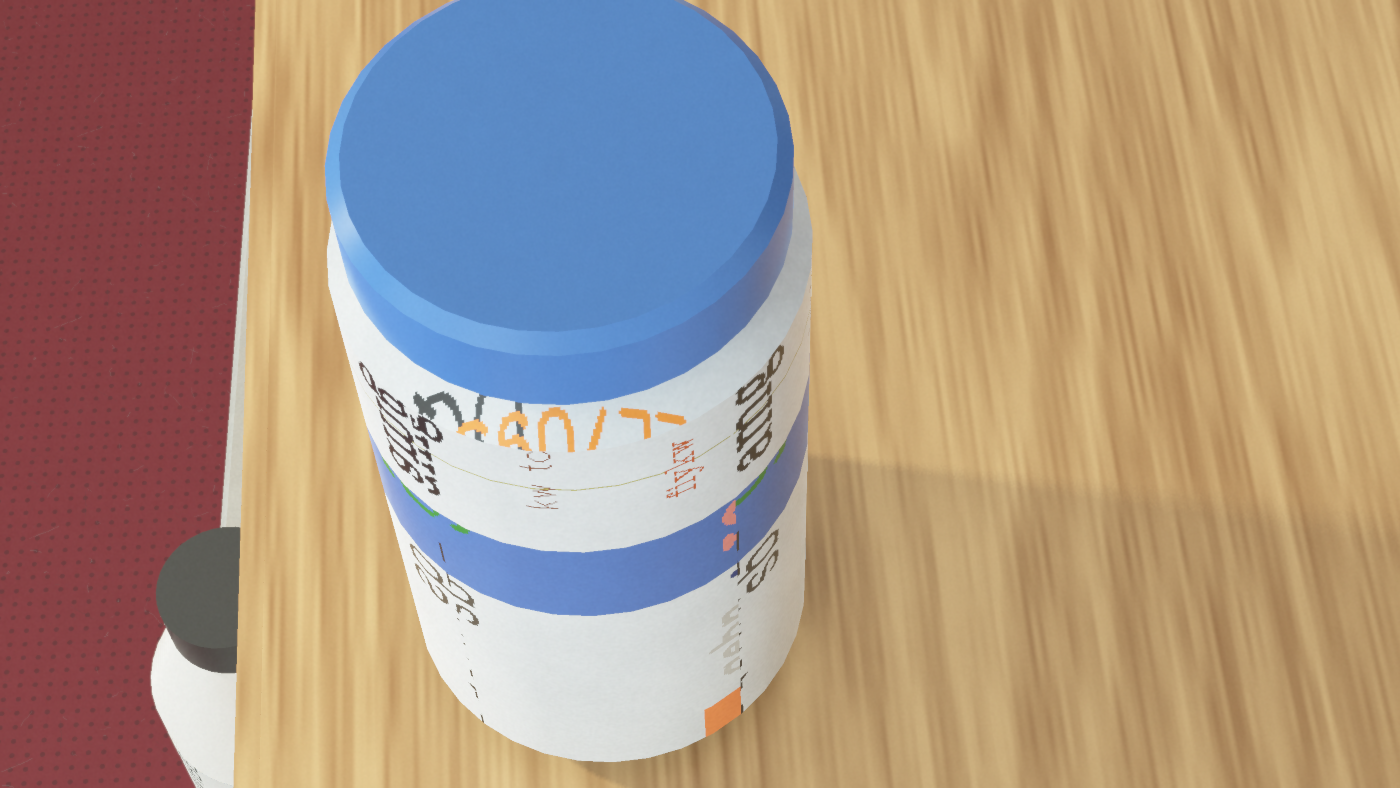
the jar located at column 582, row 359 to the point at column 192, row 702 dist:
31.0 cm
the point at column 1197, row 151 to the point at column 819, row 34 dist:
7.2 cm
the point at column 649, row 757 to the point at column 1182, row 367 dist:
11.5 cm
